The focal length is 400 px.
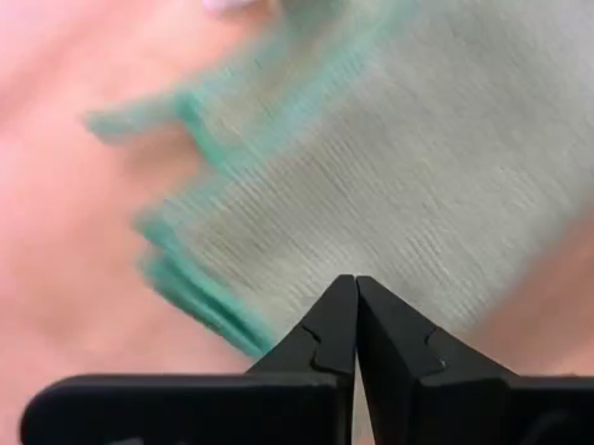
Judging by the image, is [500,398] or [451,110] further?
[451,110]

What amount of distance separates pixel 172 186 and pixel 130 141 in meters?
0.022

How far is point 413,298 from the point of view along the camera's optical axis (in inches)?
5.60

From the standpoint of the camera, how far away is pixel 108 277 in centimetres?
14.9

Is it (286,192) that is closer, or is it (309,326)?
(309,326)

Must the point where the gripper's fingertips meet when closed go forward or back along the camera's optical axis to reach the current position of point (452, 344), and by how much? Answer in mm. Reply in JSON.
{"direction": "back", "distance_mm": 43}

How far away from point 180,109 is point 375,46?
0.073m

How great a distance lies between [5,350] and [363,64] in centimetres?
16.6

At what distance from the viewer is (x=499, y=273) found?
0.461ft

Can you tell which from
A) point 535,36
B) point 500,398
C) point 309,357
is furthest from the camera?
point 535,36

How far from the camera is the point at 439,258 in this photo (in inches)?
5.58

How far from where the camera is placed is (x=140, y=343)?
149 mm

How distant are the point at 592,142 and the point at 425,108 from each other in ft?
0.205

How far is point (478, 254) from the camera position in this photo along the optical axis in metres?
0.141

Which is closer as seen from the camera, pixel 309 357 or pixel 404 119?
pixel 309 357

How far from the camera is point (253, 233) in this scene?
14.5 centimetres

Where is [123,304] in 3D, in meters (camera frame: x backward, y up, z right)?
(-0.149, -0.030, -0.063)

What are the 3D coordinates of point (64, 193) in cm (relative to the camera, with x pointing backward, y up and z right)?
(-14.9, 1.0, -8.3)

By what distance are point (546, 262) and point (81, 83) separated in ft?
0.591

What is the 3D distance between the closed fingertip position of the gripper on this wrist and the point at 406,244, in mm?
42

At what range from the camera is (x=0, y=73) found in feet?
0.492

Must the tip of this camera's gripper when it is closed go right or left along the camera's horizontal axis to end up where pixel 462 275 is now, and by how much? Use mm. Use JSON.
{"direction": "right", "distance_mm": 42}

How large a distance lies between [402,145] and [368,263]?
44mm

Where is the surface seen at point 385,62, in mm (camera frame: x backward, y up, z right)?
(-141, 57, 32)

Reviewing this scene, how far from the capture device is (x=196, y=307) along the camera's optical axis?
0.481ft

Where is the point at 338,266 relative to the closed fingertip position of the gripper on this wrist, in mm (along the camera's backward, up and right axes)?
(-35, 4, -3)

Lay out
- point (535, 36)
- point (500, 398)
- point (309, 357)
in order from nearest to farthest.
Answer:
point (500, 398) → point (309, 357) → point (535, 36)
